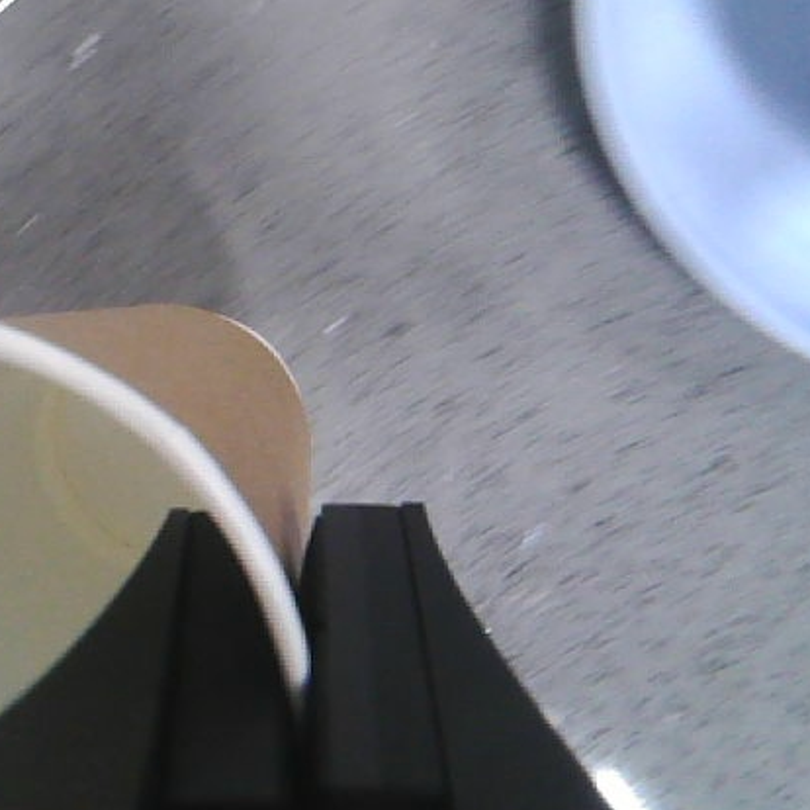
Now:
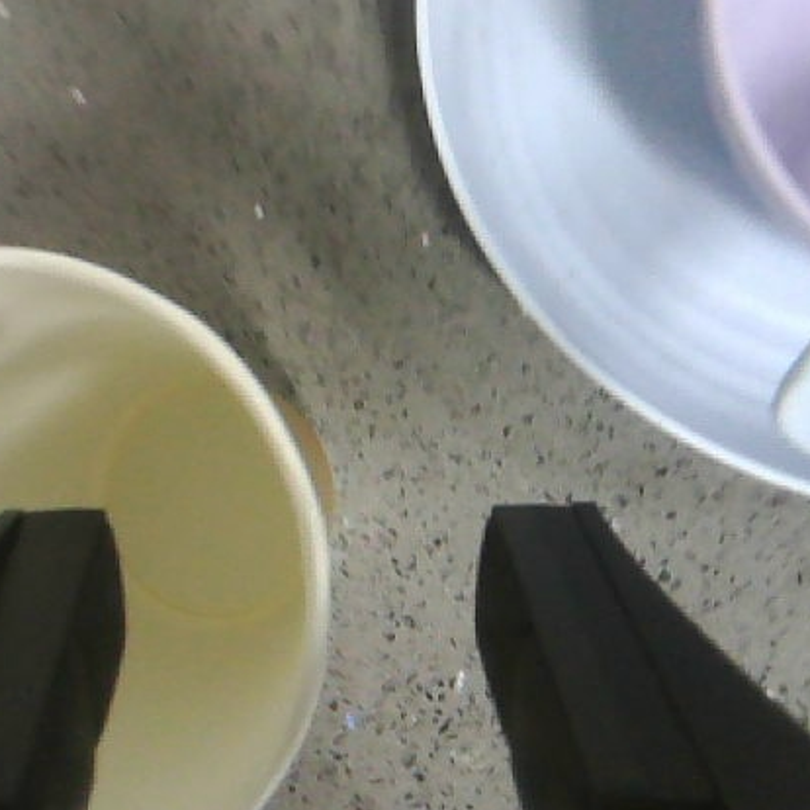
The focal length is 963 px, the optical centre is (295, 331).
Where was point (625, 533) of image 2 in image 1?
[696, 419]
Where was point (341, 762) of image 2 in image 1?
hidden
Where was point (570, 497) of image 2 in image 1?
[652, 386]
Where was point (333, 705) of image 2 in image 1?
hidden
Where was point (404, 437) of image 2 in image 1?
[514, 322]
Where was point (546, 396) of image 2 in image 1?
[641, 300]
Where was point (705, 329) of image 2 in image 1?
[788, 250]
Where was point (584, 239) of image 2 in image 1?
[695, 165]
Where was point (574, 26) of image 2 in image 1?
out of view
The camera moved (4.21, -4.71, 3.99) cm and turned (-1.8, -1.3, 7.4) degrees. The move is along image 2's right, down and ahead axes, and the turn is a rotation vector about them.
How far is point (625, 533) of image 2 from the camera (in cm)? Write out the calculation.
Same point in image 1: (696, 419)
Lens distortion: small
Corrected for the turn = (696, 419) rotated by (1.8, 1.3, -7.4) degrees = (727, 335)
Parallax in y = 335 - 533 = -198 px
Pixels from centre = 335 - 331 = 4 px
Depth = (focal length · move down - pixels from centre · move ahead) / parallax = (963 · (-4.71) - 4 · 3.99) / (-198) = (-4535.73 - 15.96) / (-198) = -4551.69 / (-198) = 23.0 cm
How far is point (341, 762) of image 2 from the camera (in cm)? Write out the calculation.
Same point in image 1: hidden, so can't triangulate
Estimated depth ≈ 24.3 cm
